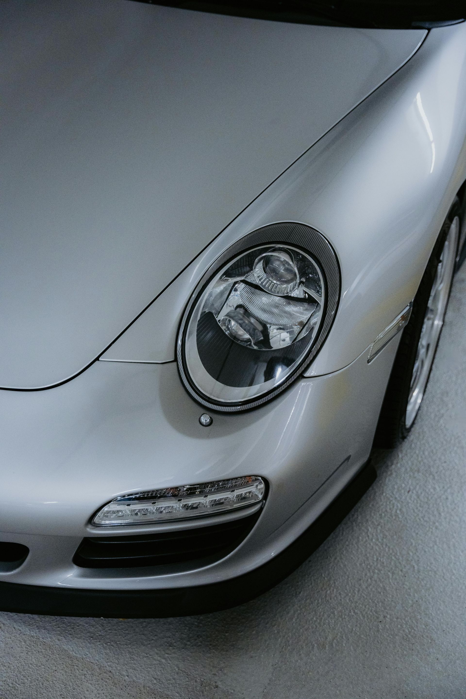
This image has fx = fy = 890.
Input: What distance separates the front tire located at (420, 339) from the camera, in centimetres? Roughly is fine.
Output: Around 185 cm
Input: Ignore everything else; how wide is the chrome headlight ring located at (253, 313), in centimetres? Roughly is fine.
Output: Around 23 cm
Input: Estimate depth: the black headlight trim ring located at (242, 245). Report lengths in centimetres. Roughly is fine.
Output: Around 152 cm
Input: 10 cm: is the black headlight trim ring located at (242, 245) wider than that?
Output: Yep
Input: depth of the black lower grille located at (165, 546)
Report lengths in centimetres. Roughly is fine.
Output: Around 147 cm
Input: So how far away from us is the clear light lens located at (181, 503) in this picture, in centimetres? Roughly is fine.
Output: Around 139 cm
